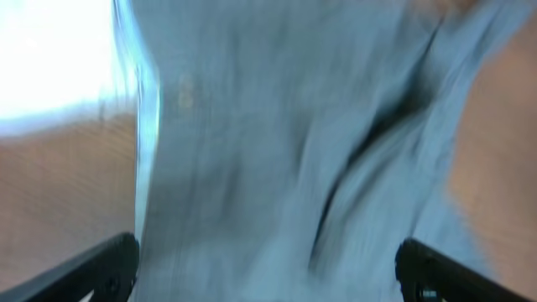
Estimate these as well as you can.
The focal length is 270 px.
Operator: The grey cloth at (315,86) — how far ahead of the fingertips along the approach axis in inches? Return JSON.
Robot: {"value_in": 9.8}
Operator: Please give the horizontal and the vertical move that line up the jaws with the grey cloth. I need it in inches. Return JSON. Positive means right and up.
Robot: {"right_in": 2.1, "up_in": 0.0}
